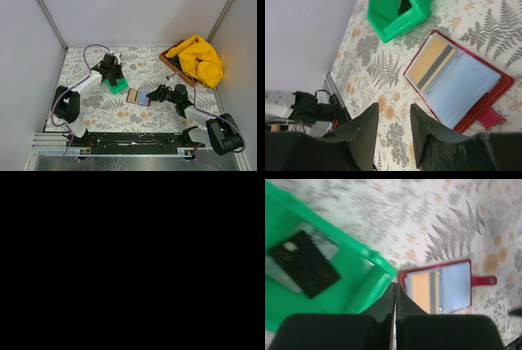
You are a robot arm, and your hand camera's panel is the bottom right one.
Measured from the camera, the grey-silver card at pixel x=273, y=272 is 20.1cm away.
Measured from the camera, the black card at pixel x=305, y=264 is 21.1cm away.
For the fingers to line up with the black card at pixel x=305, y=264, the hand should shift 12.7cm to the left.
